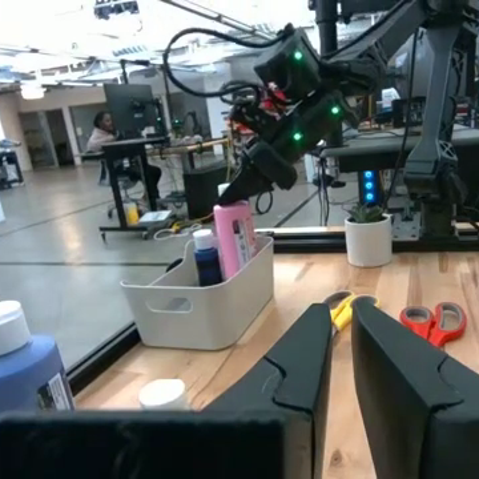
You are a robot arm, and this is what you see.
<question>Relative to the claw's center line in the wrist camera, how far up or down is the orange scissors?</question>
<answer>7.7 inches down</answer>
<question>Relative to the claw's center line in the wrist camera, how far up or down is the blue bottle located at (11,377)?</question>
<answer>3.5 inches down</answer>
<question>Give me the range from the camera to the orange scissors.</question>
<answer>~19.0 inches</answer>
